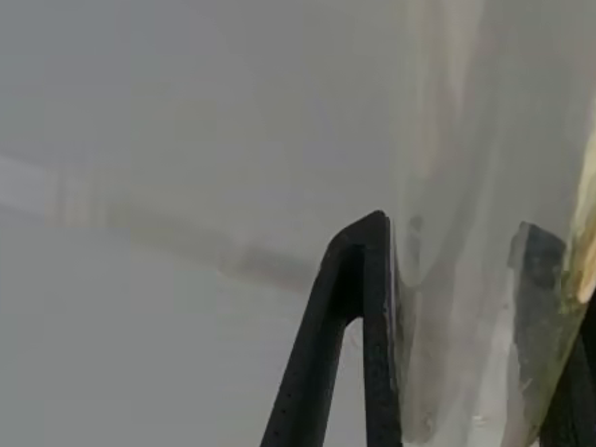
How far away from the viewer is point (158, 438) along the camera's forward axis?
1.193 ft

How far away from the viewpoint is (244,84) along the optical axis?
1.169 feet

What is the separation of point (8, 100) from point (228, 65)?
0.085 meters

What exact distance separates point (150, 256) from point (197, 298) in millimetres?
25

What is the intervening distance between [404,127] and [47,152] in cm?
14.3

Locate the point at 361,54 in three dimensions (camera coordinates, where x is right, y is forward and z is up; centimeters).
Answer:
(2.7, 35.9, 6.9)

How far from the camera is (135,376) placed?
36.0cm

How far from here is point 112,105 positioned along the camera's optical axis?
0.353 meters

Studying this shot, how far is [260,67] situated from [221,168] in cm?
4.3

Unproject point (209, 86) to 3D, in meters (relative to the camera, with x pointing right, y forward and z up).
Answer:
(-0.034, 0.355, 0.054)

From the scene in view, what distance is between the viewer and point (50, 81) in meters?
0.349

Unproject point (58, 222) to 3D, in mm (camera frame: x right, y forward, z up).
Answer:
(-94, 354, 0)

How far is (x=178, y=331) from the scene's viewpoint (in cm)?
36.1

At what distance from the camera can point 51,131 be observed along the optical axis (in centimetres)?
35.1

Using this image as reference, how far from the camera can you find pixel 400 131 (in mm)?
364

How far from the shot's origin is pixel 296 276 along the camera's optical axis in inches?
14.29
